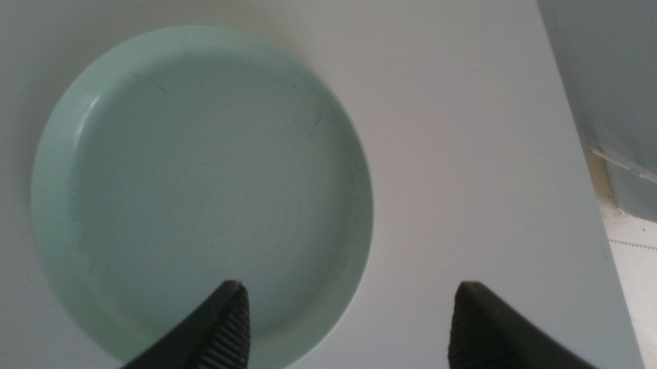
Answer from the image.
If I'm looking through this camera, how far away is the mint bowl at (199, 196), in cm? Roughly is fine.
The estimated depth of the mint bowl at (199, 196) from the camera is 28 centimetres.

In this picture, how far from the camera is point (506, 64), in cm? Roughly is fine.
Point (506, 64) sits 26 centimetres from the camera.

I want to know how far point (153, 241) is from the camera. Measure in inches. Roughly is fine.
Looking through the camera, point (153, 241) is about 11 inches away.

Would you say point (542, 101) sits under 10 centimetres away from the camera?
No.

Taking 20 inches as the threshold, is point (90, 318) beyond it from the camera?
No.

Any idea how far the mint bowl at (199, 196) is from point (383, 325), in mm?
A string stretched from the mint bowl at (199, 196) to point (383, 325) would measure 126 millimetres.

